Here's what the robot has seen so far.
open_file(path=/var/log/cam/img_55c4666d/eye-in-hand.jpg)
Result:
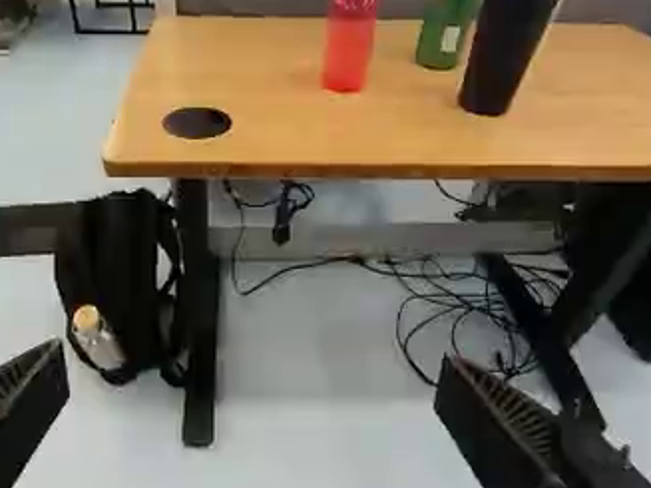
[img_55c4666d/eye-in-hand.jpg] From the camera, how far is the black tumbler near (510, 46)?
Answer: The black tumbler near (510, 46) sits about 0.66 metres away.
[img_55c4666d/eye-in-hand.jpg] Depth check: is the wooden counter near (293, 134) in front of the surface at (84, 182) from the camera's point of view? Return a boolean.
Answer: true
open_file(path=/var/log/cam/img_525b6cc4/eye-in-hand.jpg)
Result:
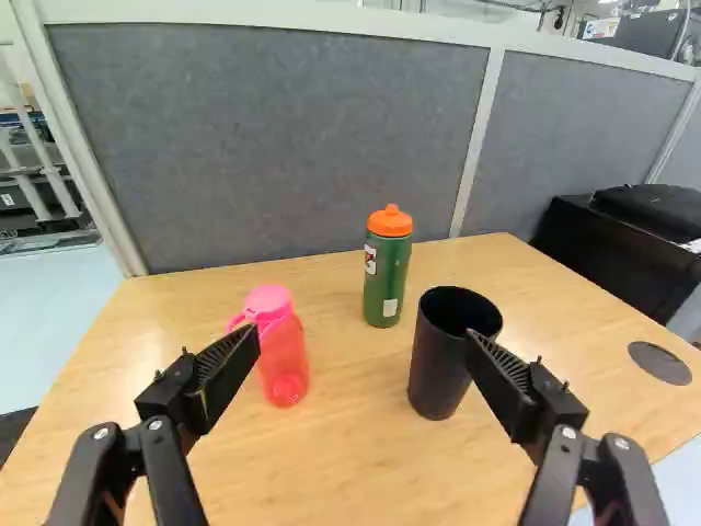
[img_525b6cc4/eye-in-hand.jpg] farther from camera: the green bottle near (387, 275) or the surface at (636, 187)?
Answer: The farther one is the surface at (636, 187).
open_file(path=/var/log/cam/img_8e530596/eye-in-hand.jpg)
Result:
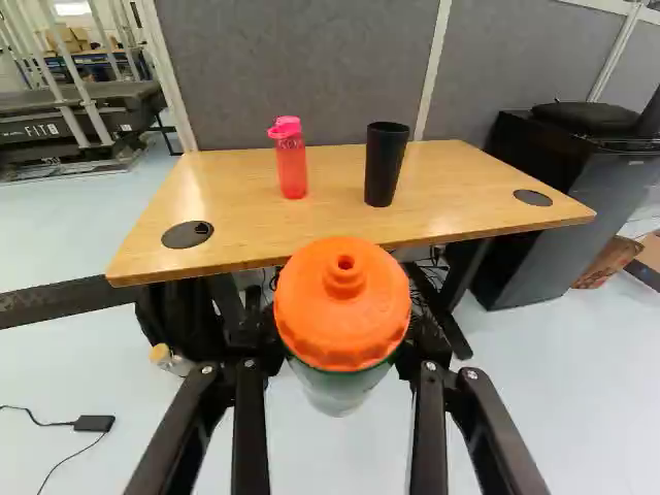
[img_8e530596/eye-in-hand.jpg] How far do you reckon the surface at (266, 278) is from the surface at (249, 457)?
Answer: Around 1.20 metres.
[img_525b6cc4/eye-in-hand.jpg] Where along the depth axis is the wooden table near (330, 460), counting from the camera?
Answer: Roughly 0.31 metres.
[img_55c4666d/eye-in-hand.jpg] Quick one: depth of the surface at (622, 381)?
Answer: It's about 1.25 metres away.
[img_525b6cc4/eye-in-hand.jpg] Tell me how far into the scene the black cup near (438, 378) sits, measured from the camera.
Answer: Looks like 0.30 metres.
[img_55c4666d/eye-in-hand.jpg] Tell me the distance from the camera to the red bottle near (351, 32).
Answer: It's 0.70 metres away.
